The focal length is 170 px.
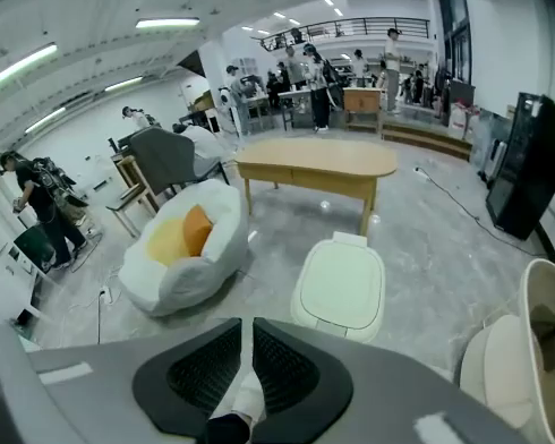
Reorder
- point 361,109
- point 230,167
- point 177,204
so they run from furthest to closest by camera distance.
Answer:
point 361,109 → point 230,167 → point 177,204

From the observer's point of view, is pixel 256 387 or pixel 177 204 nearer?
pixel 256 387

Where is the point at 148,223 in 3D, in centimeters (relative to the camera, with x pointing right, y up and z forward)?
(-96.1, 0.2, 106.3)

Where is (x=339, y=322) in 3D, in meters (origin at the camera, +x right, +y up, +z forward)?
(0.140, -0.212, 0.330)

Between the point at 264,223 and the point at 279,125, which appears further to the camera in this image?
the point at 279,125

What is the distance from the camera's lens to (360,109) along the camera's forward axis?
259.2 cm

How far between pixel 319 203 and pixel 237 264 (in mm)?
854

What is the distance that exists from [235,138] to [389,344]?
4.31 metres

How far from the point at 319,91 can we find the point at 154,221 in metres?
3.29

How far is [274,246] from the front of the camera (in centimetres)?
106.0

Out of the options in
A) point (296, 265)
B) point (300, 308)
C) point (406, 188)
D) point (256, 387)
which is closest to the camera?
point (300, 308)

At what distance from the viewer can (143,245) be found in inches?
35.03

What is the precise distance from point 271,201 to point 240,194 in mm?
649

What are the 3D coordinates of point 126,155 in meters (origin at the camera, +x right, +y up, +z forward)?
(-1.313, 0.632, 1.122)

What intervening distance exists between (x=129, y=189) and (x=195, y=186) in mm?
710

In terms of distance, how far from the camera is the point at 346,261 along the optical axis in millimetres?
448

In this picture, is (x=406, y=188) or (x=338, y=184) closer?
(x=338, y=184)

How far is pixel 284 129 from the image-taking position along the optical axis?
3640 millimetres

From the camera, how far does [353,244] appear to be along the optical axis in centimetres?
49.6

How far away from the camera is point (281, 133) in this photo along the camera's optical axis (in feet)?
11.31

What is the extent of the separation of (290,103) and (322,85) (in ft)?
3.12

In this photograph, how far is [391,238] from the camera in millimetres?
989

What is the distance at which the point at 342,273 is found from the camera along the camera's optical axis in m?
0.42
